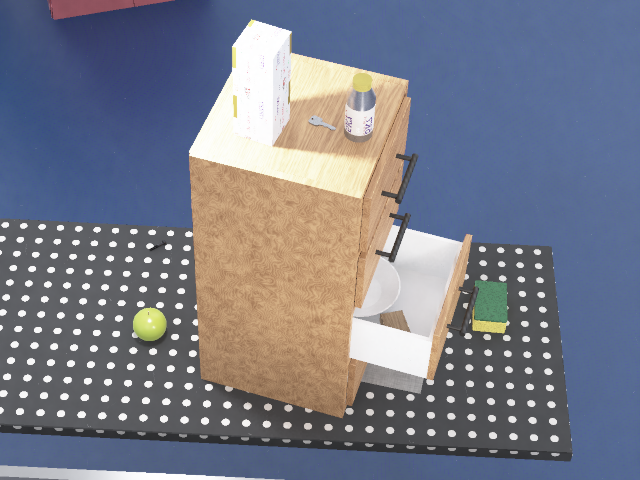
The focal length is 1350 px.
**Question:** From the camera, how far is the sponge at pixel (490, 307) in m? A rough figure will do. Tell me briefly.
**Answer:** About 2.6 meters from the camera.

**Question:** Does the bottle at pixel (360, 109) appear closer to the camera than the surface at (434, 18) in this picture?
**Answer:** Yep

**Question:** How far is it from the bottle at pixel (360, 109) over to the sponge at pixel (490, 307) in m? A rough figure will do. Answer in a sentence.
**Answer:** I'd say 0.7 meters.

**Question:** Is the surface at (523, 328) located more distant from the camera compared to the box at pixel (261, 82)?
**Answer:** Yep

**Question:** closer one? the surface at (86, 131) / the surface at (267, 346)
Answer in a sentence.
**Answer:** It's the surface at (267, 346).

